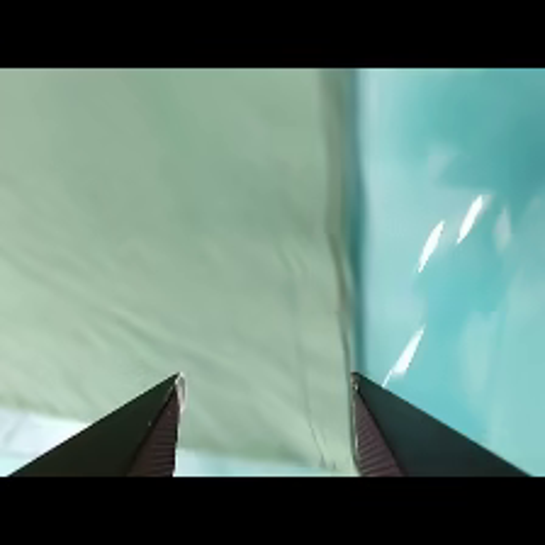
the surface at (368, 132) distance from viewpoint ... 21.4 centimeters.
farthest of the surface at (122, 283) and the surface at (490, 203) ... The surface at (122, 283).
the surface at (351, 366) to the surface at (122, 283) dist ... 12.9 centimeters.
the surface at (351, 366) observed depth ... 27.7 centimeters.
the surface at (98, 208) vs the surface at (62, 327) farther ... The surface at (62, 327).
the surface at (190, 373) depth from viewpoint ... 32.1 centimeters.
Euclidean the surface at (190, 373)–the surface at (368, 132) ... 17.0 centimeters.
